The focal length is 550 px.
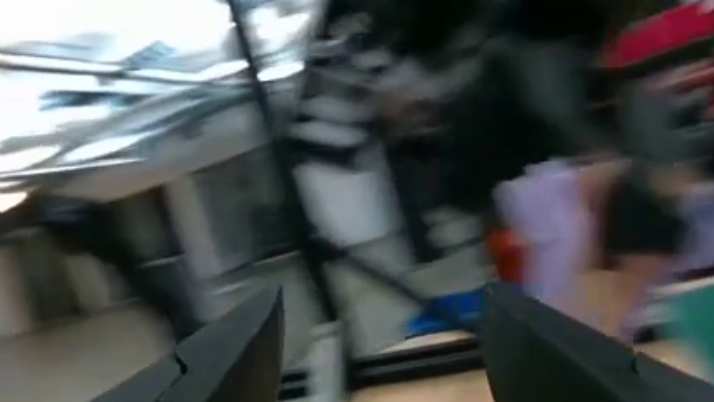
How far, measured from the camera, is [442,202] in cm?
19.3

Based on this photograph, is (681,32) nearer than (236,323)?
No

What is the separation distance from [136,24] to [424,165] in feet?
14.53

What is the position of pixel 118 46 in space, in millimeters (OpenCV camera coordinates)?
(-1876, -1212, 4158)

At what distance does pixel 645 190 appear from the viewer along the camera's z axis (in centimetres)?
14.1

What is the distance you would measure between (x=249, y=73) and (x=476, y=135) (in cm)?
62.7

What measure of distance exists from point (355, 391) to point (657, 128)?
676 millimetres

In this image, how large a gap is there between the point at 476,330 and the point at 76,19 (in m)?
4.10

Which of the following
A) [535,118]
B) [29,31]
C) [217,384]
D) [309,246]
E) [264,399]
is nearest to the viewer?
[217,384]

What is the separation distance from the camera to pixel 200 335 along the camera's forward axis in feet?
0.25

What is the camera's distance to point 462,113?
0.597 feet

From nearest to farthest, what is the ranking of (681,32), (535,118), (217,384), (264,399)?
1. (217,384)
2. (264,399)
3. (535,118)
4. (681,32)

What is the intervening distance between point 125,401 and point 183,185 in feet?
16.21

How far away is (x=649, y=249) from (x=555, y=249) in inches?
0.89

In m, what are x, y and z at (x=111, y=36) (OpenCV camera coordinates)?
(-1.886, -1.263, 4.062)

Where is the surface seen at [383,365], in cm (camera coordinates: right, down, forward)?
(3.9, 24.5, 80.4)

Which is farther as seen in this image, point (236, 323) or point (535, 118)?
point (535, 118)

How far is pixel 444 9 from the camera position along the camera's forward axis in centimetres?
25.6

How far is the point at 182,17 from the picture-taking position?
4161mm

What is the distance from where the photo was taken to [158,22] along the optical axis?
4.11 metres

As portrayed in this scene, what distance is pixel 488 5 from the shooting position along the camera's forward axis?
231 millimetres

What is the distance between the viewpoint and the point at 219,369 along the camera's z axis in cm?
6.8

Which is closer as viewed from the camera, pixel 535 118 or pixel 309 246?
pixel 535 118
